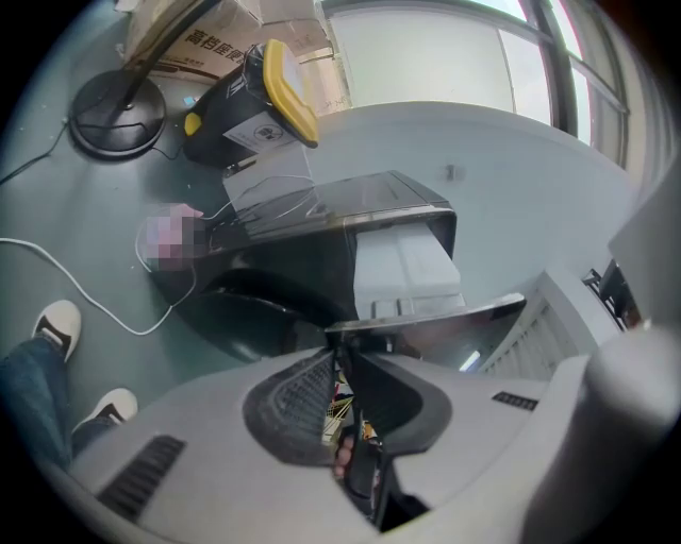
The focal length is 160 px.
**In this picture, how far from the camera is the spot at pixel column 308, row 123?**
50.3 centimeters

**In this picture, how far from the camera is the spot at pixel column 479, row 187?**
68.3 centimeters

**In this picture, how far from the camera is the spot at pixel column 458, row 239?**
88.3 centimeters

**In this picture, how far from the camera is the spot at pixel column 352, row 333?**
9.8 centimeters

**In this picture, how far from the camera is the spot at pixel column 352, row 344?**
10.2 centimeters

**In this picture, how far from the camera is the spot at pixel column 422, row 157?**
66.6 centimeters

